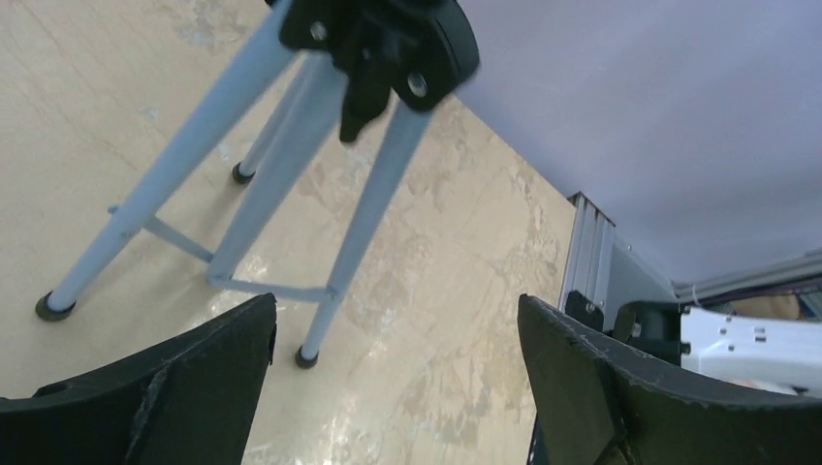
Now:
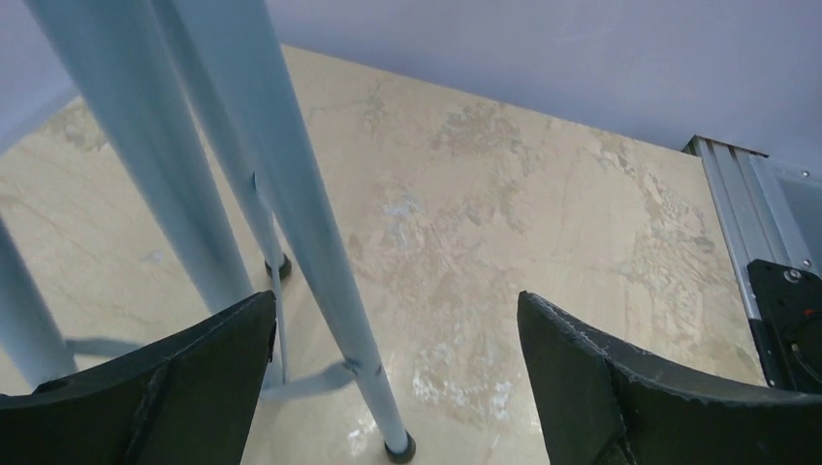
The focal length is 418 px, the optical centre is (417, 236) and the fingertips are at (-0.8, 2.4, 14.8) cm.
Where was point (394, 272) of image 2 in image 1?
[341, 205]
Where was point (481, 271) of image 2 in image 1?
[403, 229]
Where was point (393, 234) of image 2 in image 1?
[349, 175]
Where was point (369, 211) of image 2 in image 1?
[338, 150]
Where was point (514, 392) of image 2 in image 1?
[396, 318]
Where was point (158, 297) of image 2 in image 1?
[148, 150]
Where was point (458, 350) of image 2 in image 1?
[369, 277]
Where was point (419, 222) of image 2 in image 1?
[371, 174]
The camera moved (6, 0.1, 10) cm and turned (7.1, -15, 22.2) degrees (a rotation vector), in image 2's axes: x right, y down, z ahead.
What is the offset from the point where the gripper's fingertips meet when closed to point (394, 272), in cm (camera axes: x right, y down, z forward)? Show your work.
Match in image 1: (341, 205)
Lens distortion: small
With the camera's turn undone = (341, 205) rotated by (-7.1, 15, -22.2) degrees = (453, 266)
Parallax in x = 453 - 394 = 59 px
Pixels from centre = 453 - 417 = 36 px
Depth = (focal length × move right - pixels from centre × move ahead) / parallax = (418 × 6 - 36 × 10) / 59 = (2508 - 360) / 59 = 2148 / 59 = 36.4 cm
Right of the camera = (x - centre x) × depth / focal length = (394 - 417) × 36.4 / 418 = -2.0 cm
Down from the camera = (y - centre y) × depth / focal length = (272 - 236) × 36.4 / 418 = 3.1 cm
From the fingertips = (right, down, depth) - fingertips = (-2.0, 3.1, 36.4) - (-0.8, 2.4, 14.8) = (-1.2, 0.7, 21.6) cm
Is that point where the fingertips would close? no
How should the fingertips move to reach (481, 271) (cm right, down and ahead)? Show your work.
Match in image 1: (403, 229)
Lens distortion: small
With the camera's turn undone = (403, 229) rotated by (-7.1, 15, -22.2) degrees = (520, 265)
Parallax in x = 520 - 481 = 39 px
Pixels from centre = 520 - 417 = 103 px
Depth = (focal length × move right - pixels from centre × move ahead) / parallax = (418 × 6 - 103 × 10) / 39 = (2508 - 1030) / 39 = 1478 / 39 = 37.9 cm
Right of the camera = (x - centre x) × depth / focal length = (481 - 417) × 37.9 / 418 = 5.8 cm
Down from the camera = (y - centre y) × depth / focal length = (271 - 236) × 37.9 / 418 = 3.2 cm
From the fingertips = (right, down, depth) - fingertips = (5.8, 3.2, 37.9) - (-0.8, 2.4, 14.8) = (6.6, 0.8, 23.1) cm
Is that point where the fingertips would close? no
